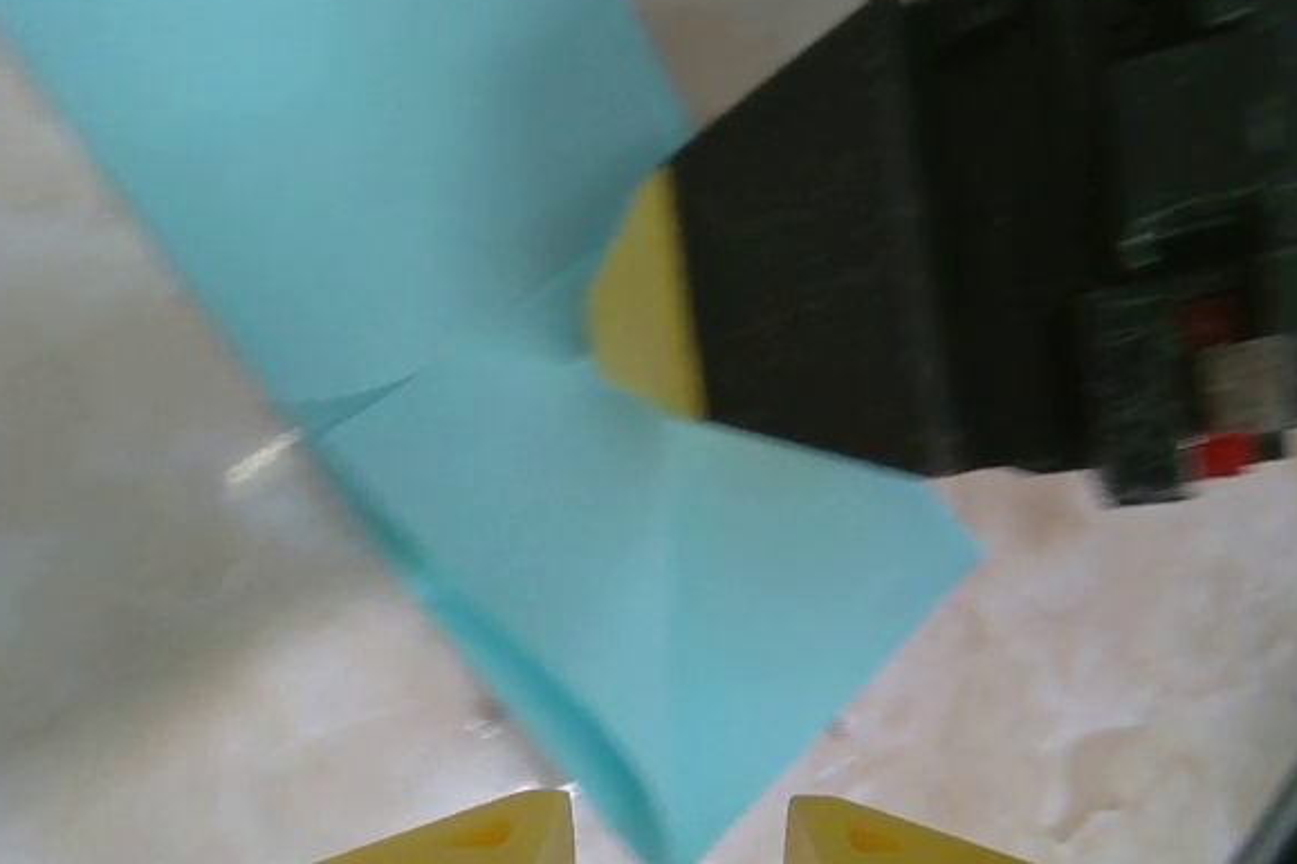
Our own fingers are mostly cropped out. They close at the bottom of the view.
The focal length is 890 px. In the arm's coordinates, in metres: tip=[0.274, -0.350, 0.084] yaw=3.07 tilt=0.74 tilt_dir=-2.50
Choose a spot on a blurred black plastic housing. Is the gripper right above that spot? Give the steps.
Blurred black plastic housing: pixel (1006, 214)
Going straight down, the gripper lands at: (449, 713)
Error right in the image: about 0.031 m
Error up in the image: about 0.068 m
Image right, in the arm's axes = (cos(yaw), sin(yaw)) = (cos(3.07), sin(3.07)) = (-0.997, 0.072)
Image up, in the arm's axes = (-sin(yaw), cos(yaw)) = (-0.072, -0.997)
Move = error right * image right + error up * image up = 0.031 * (-0.997, 0.072) + 0.068 * (-0.072, -0.997) = (-0.036, -0.066) m
New position = tip + move = (0.274, -0.350) + (-0.036, -0.066) = (0.238, -0.416) m
Distance to move = sqrt((-0.036)^2 + (-0.066)^2) = 0.075 m
Lined up (within 0.02 m)? 0.075 >= 0.02, so no
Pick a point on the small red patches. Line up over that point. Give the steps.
Small red patches: pixel (1226, 454)
Going straight down, the gripper lands at: (449, 713)
Error right in the image: about 0.047 m
Error up in the image: about 0.041 m
Image right, in the arm's axes = (cos(yaw), sin(yaw)) = (cos(3.07), sin(3.07)) = (-0.997, 0.072)
Image up, in the arm's axes = (-sin(yaw), cos(yaw)) = (-0.072, -0.997)
Move = error right * image right + error up * image up = 0.047 * (-0.997, 0.072) + 0.041 * (-0.072, -0.997) = (-0.050, -0.037) m
New position = tip + move = (0.274, -0.350) + (-0.050, -0.037) = (0.224, -0.387) m
Distance to move = sqrt((-0.050)^2 + (-0.037)^2) = 0.062 m
Lined up before moving (within 0.02 m)? 0.062 >= 0.02, so no
